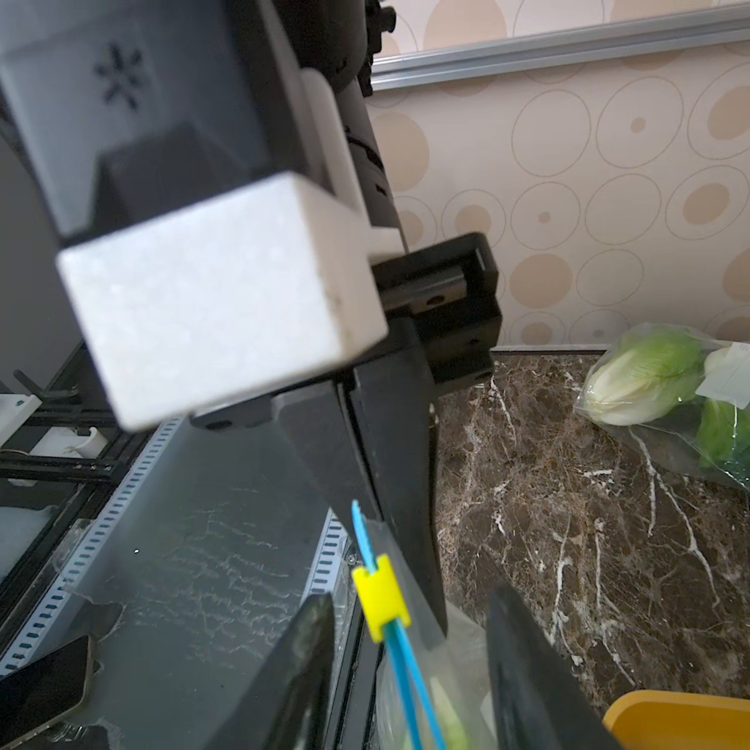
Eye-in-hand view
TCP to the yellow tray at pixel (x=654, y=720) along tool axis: 14.1 cm
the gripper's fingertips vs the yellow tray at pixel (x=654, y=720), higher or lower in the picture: Higher
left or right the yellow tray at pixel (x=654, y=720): Right
